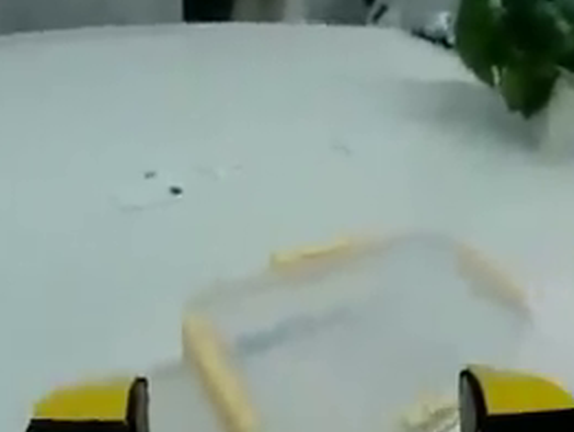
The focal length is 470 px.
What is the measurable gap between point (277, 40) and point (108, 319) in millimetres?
750

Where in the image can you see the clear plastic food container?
[334,349]

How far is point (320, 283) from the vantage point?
0.344 m

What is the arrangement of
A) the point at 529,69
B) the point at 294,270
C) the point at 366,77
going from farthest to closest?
the point at 366,77, the point at 529,69, the point at 294,270

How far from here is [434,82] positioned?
827mm

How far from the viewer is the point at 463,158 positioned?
0.561 metres

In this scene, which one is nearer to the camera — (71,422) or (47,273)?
(71,422)

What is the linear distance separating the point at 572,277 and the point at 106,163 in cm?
46.6

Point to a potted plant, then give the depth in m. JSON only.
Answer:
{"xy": [544, 40], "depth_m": 0.547}

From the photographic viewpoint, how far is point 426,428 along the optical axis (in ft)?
0.815

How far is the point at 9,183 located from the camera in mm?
379

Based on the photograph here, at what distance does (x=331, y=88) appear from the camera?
69.6 centimetres

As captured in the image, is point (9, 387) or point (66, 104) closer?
point (9, 387)

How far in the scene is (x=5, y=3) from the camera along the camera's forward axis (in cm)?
68.2

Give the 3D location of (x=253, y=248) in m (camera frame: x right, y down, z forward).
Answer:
(-0.027, 0.026, 0.366)

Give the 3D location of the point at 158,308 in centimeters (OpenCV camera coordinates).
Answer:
(-8.6, 6.3, 30.1)

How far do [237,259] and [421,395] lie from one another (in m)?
0.167

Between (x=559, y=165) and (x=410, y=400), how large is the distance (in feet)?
1.629

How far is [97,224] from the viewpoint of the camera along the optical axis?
0.357m
